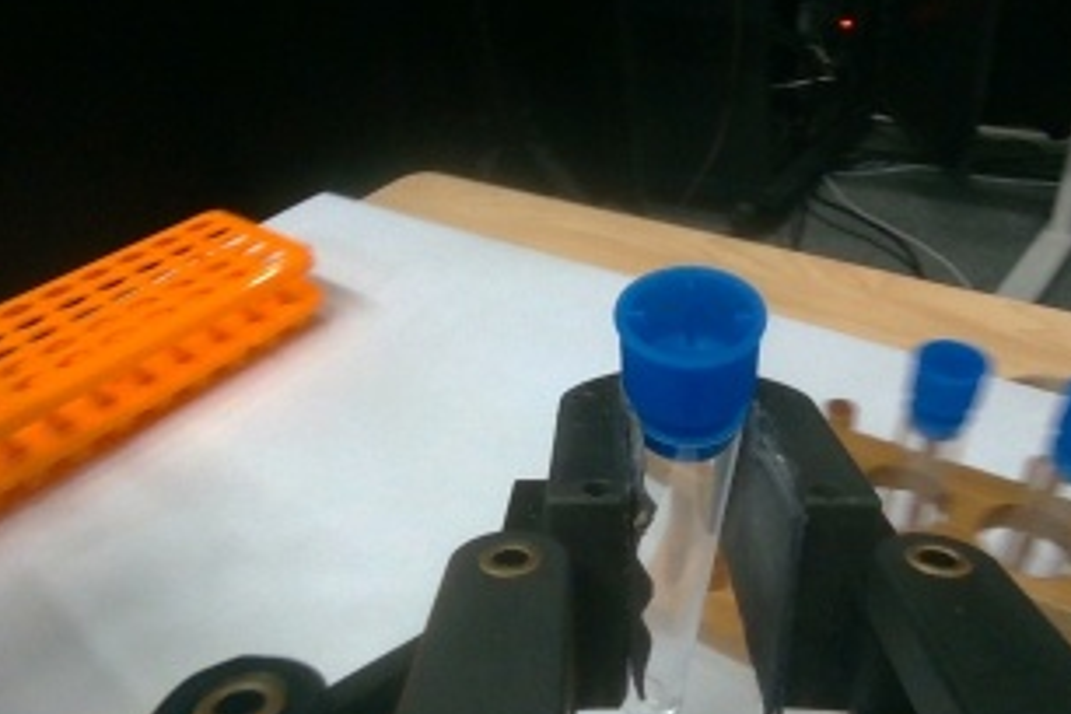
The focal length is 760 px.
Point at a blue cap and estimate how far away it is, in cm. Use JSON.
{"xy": [691, 309], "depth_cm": 7.1}
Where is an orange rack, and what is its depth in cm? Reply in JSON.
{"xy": [103, 344], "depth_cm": 38.6}
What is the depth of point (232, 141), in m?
1.136
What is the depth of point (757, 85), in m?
1.487
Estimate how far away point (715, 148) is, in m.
1.567
